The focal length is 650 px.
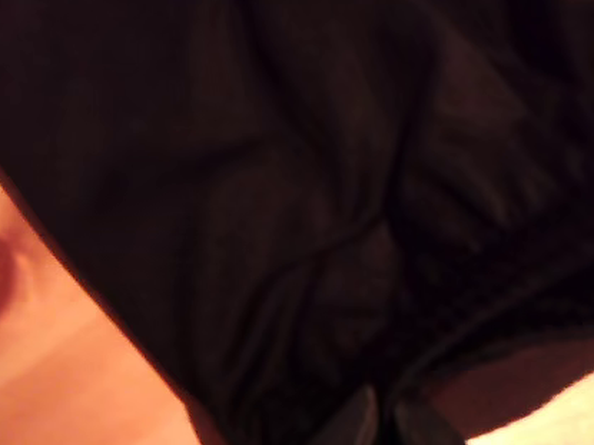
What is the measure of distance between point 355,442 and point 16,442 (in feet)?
0.443

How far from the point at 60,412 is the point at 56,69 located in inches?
4.12

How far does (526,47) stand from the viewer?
8.36 inches

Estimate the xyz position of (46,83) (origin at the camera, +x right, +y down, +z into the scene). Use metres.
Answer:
(-0.076, -0.042, 0.213)

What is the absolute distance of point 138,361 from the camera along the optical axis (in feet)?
0.665

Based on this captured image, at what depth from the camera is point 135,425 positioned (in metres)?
0.197

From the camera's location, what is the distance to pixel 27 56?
0.702ft

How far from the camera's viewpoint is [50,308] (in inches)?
8.28

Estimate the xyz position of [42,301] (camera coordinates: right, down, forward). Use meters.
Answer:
(-0.079, 0.025, 0.211)

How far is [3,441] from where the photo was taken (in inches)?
7.74

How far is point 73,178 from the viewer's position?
207 millimetres

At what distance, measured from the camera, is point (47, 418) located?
0.652 feet
